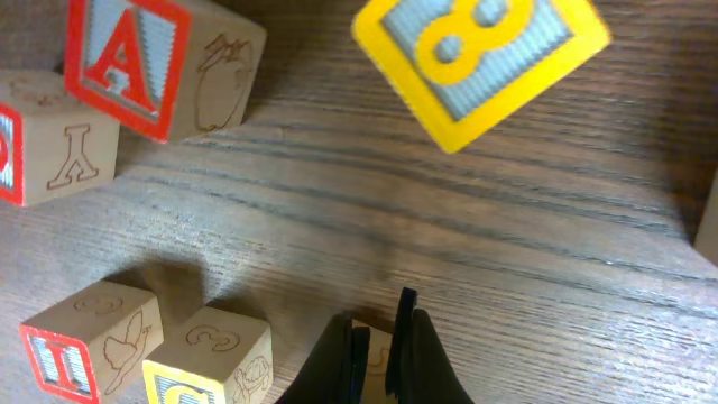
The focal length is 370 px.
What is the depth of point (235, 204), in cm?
12.1
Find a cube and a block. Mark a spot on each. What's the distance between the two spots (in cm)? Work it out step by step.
Cube: pixel (58, 135), depth ≈ 10.3 cm
Block: pixel (91, 338), depth ≈ 12.0 cm
Offset in the image plane ≈ 6.5 cm
Depth offset = 12.0 - 10.3 = 1.7 cm
Straight-line distance = √(offset in the image plane² + depth offset²) = √(6.5² + 1.7²) = 6.7 cm
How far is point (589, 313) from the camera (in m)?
0.100
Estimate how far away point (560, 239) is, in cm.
9.6
